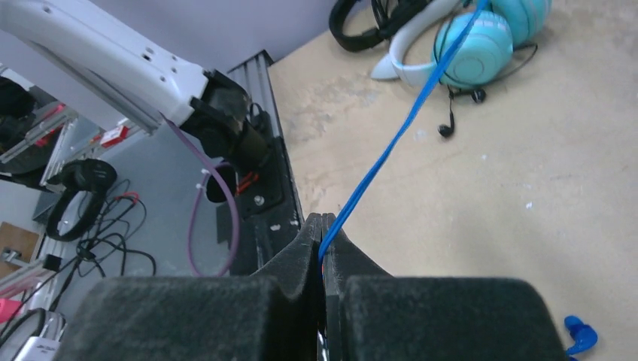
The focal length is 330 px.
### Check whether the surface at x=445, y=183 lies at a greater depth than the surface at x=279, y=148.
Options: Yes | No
No

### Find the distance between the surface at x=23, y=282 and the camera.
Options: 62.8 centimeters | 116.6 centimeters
62.8 centimeters

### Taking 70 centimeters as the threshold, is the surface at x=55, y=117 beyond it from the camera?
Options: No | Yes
Yes

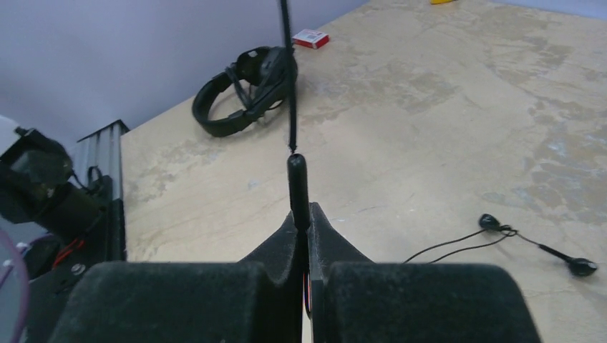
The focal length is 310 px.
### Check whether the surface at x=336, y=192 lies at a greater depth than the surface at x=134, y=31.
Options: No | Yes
No

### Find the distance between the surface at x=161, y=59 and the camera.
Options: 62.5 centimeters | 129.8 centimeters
62.5 centimeters

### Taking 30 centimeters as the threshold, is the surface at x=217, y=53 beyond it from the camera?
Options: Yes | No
Yes

